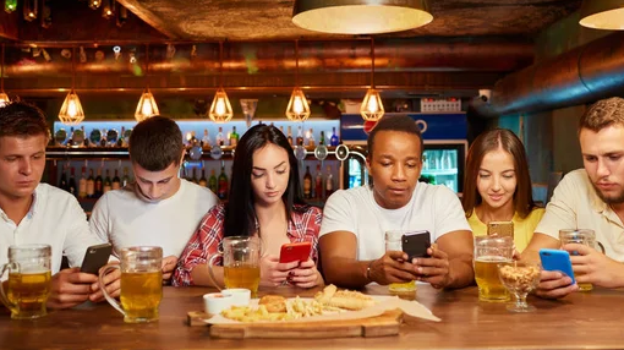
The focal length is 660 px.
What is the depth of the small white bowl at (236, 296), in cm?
198.9
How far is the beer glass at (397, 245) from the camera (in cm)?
235.7
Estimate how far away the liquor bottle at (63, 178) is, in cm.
964.8
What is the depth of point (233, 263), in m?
2.203
